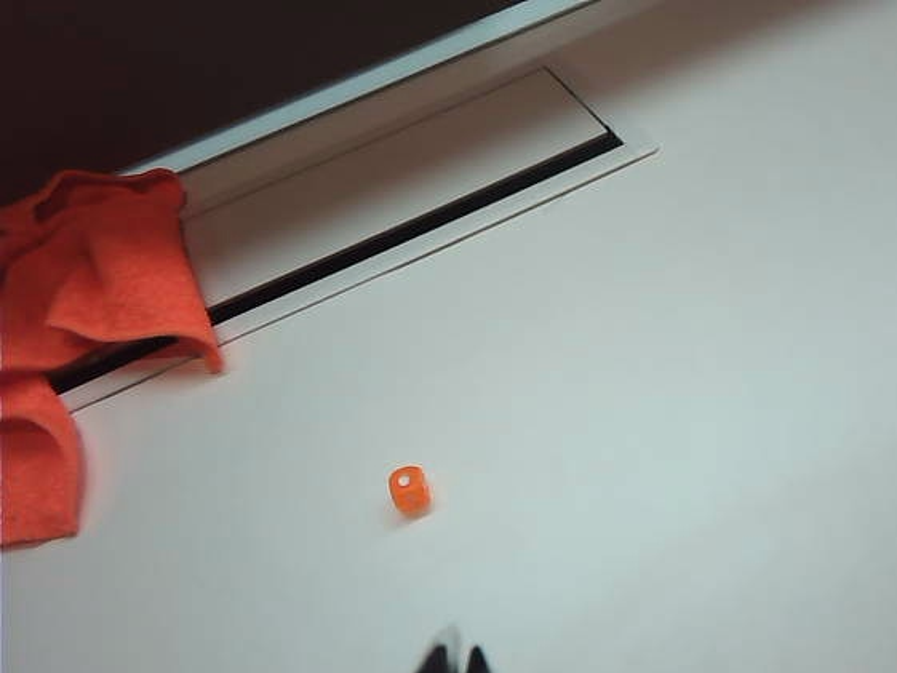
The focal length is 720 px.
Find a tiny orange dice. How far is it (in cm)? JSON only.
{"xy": [410, 491], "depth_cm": 25.1}
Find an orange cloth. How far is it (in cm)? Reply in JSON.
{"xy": [93, 264], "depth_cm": 33.9}
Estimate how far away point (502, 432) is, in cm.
27.2
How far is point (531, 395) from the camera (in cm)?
28.0
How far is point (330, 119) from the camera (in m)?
0.427
